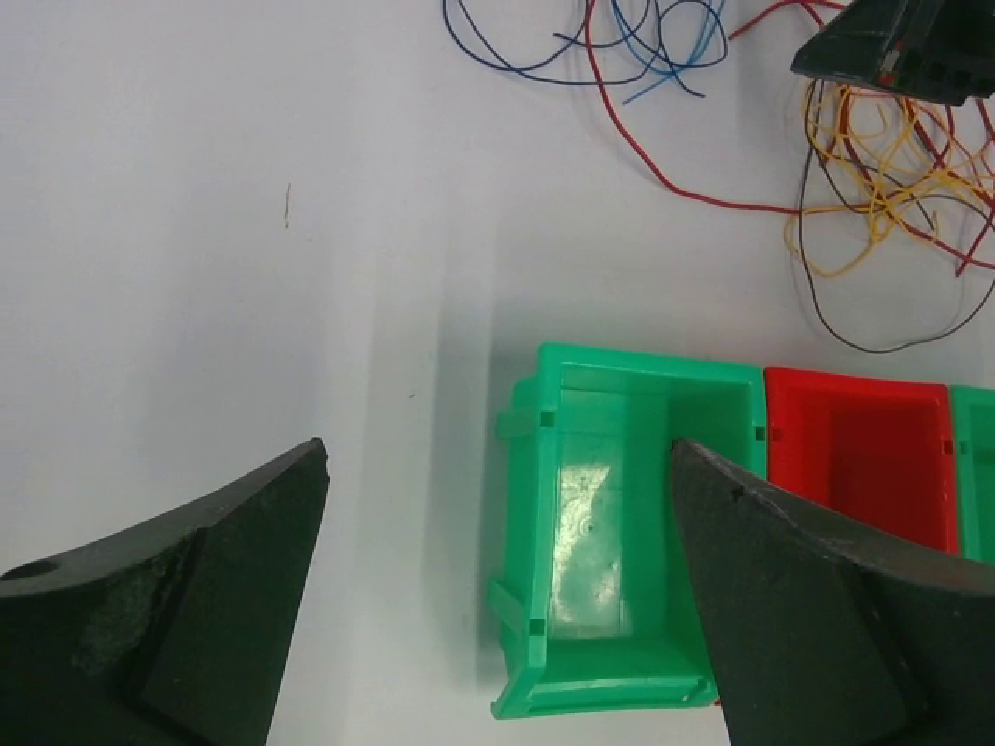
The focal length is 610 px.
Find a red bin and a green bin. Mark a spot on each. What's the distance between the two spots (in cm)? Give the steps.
Red bin: pixel (862, 446), depth ≈ 37.4 cm
Green bin: pixel (593, 599), depth ≈ 34.4 cm
Difference across the image ≈ 19.1 cm
Depth difference = 37.4 - 34.4 = 3.0 cm
Total distance = √(difference across the image² + depth difference²) = √(19.1² + 3.0²) = 19.3 cm
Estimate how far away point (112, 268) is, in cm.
30.1
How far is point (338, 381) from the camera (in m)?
0.32
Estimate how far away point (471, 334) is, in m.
0.35
